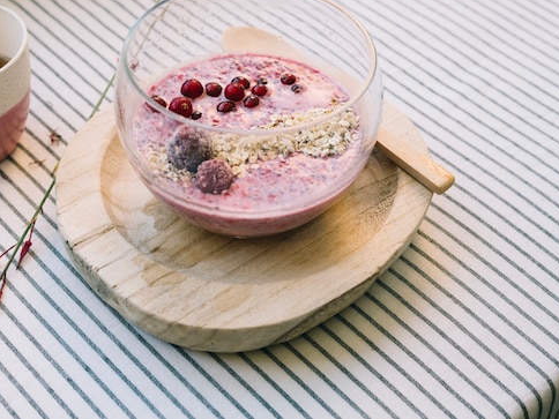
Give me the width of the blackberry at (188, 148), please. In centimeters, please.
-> 2.1 cm
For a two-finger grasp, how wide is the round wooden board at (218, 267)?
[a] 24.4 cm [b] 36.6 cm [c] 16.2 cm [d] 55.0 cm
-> [c] 16.2 cm
